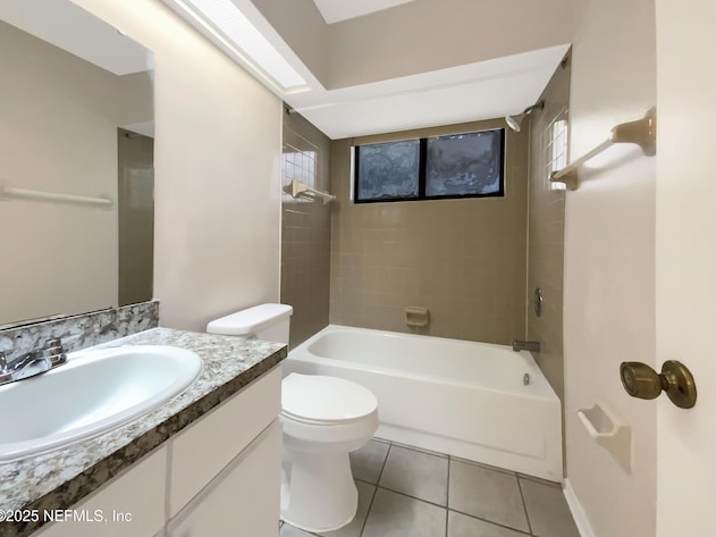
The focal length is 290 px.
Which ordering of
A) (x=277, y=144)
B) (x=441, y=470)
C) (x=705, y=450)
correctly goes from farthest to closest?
(x=277, y=144) > (x=441, y=470) > (x=705, y=450)

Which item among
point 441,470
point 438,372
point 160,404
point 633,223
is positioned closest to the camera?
point 160,404

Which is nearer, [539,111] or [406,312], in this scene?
[539,111]

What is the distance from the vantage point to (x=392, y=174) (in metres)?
2.59

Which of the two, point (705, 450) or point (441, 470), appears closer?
point (705, 450)

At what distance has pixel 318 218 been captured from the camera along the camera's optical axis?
2.41 m

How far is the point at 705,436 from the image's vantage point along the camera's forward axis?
0.36 meters

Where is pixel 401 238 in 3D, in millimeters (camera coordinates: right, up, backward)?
(376, 257, -2480)

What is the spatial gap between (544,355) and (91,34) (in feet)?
8.21

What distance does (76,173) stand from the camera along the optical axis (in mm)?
883

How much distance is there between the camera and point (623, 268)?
0.96 metres

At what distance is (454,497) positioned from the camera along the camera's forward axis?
1.36 metres

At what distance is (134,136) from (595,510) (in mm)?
2272

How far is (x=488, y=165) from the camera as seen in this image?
7.63 feet

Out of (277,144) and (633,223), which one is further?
(277,144)

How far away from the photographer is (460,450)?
1.62 metres

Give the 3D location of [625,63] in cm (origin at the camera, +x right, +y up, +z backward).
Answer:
(91, 70, -97)

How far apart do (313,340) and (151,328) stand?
135 centimetres

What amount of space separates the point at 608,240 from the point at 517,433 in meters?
1.08

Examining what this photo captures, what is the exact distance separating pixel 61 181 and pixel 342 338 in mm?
2035

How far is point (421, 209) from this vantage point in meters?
2.42

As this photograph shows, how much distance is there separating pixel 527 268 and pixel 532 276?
0.51 ft

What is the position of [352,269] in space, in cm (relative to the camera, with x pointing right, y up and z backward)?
(-5, -1, -264)
